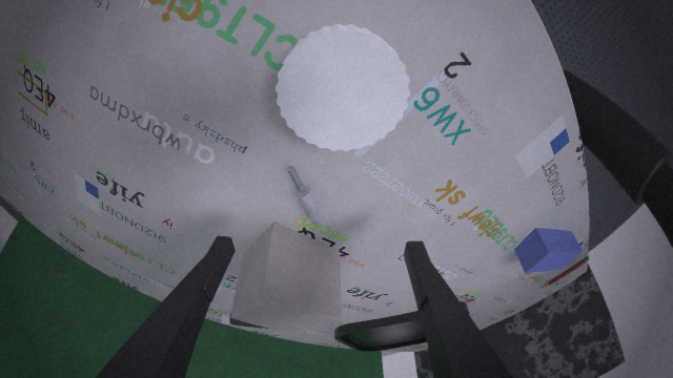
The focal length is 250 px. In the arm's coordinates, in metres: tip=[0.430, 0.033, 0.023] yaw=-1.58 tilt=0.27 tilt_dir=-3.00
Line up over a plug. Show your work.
Plug: at (306, 198)
Going straight down, the gripper lands at: (318, 189)
Error right in the image ≈ -0.007 m
Error up in the image ≈ 0.002 m
Image right, in the arm's axes = (cos(yaw), sin(yaw)) = (cos(-1.58), sin(-1.58)) = (-0.009, -1.000)
Image up, in the arm's axes = (-sin(yaw), cos(yaw)) = (1.000, -0.009)
Move = error right · image right + error up · image up = -0.007 · (-0.009, -1.000) + 0.002 · (1.000, -0.009) = (0.002, 0.007) m
Target = tip + move = (0.430, 0.033) + (0.002, 0.007) = (0.432, 0.040) m
Length of the move = √(0.002² + 0.007²) = 0.007 m
Lined up to begin with (within 0.02 m)? 0.007 < 0.02, so yes
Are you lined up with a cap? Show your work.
Cap: at (342, 88)
Going straight down, the gripper lands at: (318, 189)
Error right in the image ≈ 0.011 m
Error up in the image ≈ 0.068 m
Image right, in the arm's axes = (cos(yaw), sin(yaw)) = (cos(-1.58), sin(-1.58)) = (-0.009, -1.000)
Image up, in the arm's axes = (-sin(yaw), cos(yaw)) = (1.000, -0.009)
Move = error right · image right + error up · image up = 0.011 · (-0.009, -1.000) + 0.068 · (1.000, -0.009) = (0.068, -0.012) m
Target = tip + move = (0.430, 0.033) + (0.068, -0.012) = (0.498, 0.021) m
Length of the move = √(0.068² + (-0.012)²) = 0.069 m
Lined up (within 0.02 m)? 0.069 ≥ 0.02, so no
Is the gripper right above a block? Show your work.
Block: at (288, 282)
Going straight down, the gripper lands at: (318, 189)
Error right in the image ≈ -0.020 m
Error up in the image ≈ -0.037 m
Image right, in the arm's axes = (cos(yaw), sin(yaw)) = (cos(-1.58), sin(-1.58)) = (-0.009, -1.000)
Image up, in the arm's axes = (-sin(yaw), cos(yaw)) = (1.000, -0.009)
Move = error right · image right + error up · image up = -0.020 · (-0.009, -1.000) + (-0.037) · (1.000, -0.009) = (-0.037, 0.020) m
Target = tip + move = (0.430, 0.033) + (-0.037, 0.020) = (0.393, 0.053) m
Length of the move = √((-0.037)² + 0.020²) = 0.042 m
Lined up (within 0.02 m)? 0.042 ≥ 0.02, so no
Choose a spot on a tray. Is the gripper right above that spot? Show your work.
Tray: at (384, 334)
Going straight down, the gripper lands at: (318, 189)
Error right in the image ≈ 0.096 m
Error up in the image ≈ -0.352 m
Image right, in the arm's axes = (cos(yaw), sin(yaw)) = (cos(-1.58), sin(-1.58)) = (-0.009, -1.000)
Image up, in the arm's axes = (-sin(yaw), cos(yaw)) = (1.000, -0.009)
Move = error right · image right + error up · image up = 0.096 · (-0.009, -1.000) + (-0.352) · (1.000, -0.009) = (-0.353, -0.093) m
Target = tip + move = (0.430, 0.033) + (-0.353, -0.093) = (0.077, -0.060) m
Length of the move = √((-0.353)² + (-0.093)²) = 0.365 m
Lined up (within 0.02 m)? 0.365 ≥ 0.02, so no
